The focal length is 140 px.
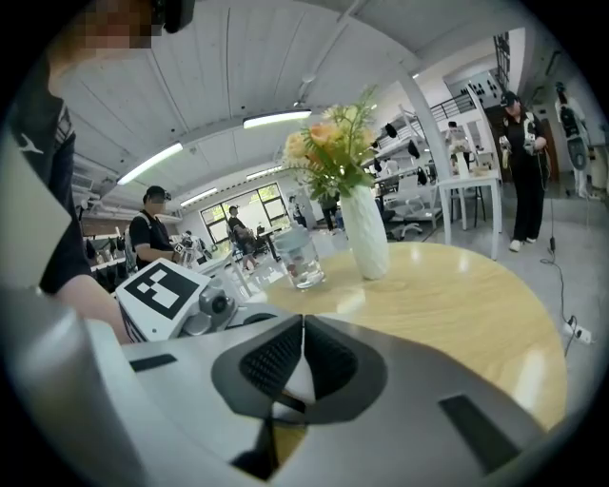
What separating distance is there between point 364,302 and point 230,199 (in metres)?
5.18

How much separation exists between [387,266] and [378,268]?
0.02 metres

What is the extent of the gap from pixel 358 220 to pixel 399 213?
2.13 metres

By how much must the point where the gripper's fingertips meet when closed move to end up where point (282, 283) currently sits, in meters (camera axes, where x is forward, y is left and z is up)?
(0.316, 0.070, -0.066)

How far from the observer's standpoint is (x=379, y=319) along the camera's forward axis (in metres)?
0.19

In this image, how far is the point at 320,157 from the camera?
173 millimetres

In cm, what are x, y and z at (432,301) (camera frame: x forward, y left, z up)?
(17.1, -19.3, -8.7)

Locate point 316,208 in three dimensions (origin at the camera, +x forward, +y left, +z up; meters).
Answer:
(5.569, -0.349, 1.433)

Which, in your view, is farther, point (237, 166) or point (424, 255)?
point (237, 166)

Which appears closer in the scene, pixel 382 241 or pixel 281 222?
pixel 382 241

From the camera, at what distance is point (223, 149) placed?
8.500 ft

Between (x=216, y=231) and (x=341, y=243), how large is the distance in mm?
4041

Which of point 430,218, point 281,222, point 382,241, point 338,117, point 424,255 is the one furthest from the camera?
point 281,222

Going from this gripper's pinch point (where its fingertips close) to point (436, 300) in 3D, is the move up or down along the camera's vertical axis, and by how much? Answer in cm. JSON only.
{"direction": "down", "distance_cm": 3.2}

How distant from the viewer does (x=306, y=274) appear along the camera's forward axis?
33.0 centimetres

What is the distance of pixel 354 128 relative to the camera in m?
0.15

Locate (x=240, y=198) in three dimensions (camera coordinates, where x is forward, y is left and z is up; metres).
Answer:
(4.422, 2.260, 1.564)

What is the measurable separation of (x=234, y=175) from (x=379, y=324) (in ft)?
15.49

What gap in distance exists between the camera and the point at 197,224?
166.85 inches

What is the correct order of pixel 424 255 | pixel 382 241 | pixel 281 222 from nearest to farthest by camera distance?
pixel 382 241 → pixel 424 255 → pixel 281 222

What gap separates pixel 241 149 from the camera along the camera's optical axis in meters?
2.94

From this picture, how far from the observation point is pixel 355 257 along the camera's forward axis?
28.2 centimetres

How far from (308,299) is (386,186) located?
4.63 meters

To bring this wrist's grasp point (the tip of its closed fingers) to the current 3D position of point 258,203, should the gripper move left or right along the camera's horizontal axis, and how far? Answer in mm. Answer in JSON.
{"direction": "left", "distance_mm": 1656}

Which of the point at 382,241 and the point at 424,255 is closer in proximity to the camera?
the point at 382,241

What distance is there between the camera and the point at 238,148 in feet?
9.30

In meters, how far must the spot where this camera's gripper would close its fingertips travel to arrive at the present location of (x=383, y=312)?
0.17
